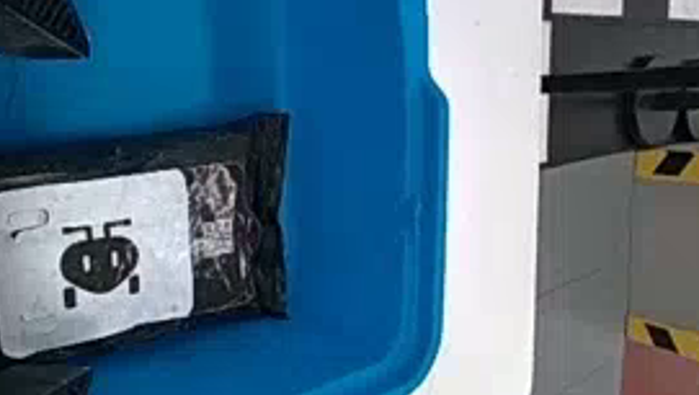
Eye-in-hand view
Input: Would you say the surface at (607,282) or the surface at (346,305) is farther from the camera? Use a full sentence.
Output: Comparing the surface at (607,282) with the surface at (346,305), the object at greater depth is the surface at (607,282).
Input: how far away is the surface at (540,352) from the camera in this shot
Answer in a sentence.
Output: The distance from the camera to the surface at (540,352) comes out to 184.0 centimeters.
Input: Looking at this photo, would you say the surface at (682,76) is nearer to the camera than the surface at (246,176)?
Output: no
